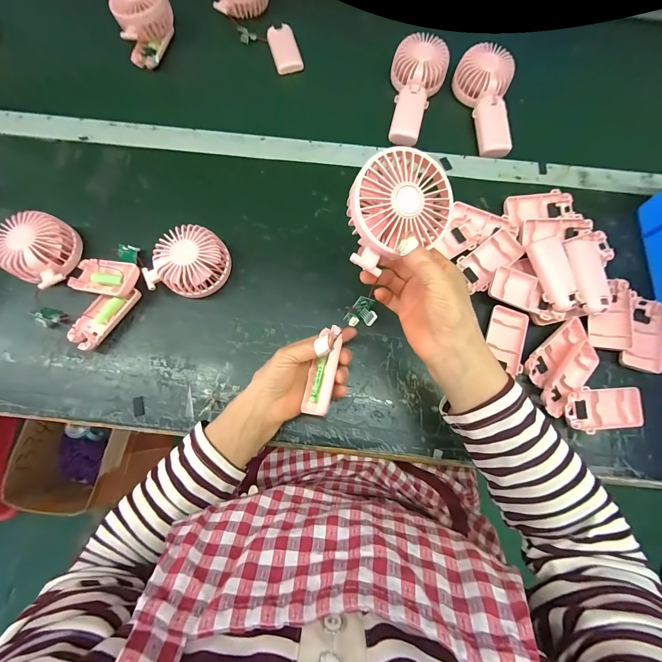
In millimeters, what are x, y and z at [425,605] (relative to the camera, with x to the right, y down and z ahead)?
(56, 163, 183)

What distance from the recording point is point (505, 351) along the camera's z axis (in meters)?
0.39

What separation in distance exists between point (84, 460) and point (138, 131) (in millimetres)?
811

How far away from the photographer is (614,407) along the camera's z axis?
0.37 meters

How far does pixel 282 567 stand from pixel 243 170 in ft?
1.57

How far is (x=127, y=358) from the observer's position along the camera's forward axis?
15.28 inches

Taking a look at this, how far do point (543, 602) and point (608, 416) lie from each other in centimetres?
23.9

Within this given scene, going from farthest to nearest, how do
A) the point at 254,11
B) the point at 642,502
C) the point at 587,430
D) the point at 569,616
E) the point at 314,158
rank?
the point at 642,502 > the point at 254,11 > the point at 314,158 > the point at 587,430 > the point at 569,616

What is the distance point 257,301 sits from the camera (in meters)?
0.41

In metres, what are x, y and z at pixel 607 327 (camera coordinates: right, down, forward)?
(0.358, -0.005, 0.400)

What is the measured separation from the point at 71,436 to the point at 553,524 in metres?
0.97

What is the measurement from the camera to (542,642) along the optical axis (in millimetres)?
222

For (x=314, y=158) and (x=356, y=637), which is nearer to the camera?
(x=356, y=637)

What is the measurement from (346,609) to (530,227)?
468 mm

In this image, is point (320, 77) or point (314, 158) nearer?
point (314, 158)

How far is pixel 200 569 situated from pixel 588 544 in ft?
0.94

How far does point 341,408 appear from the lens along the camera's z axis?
0.38 m

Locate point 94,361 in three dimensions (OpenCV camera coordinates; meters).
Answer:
(-0.298, 0.038, 0.389)

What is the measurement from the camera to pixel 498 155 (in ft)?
1.57

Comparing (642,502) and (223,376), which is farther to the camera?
(642,502)

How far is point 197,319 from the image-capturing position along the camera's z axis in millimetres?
402

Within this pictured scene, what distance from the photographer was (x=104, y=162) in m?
0.46

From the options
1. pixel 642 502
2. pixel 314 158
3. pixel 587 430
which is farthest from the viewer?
pixel 642 502
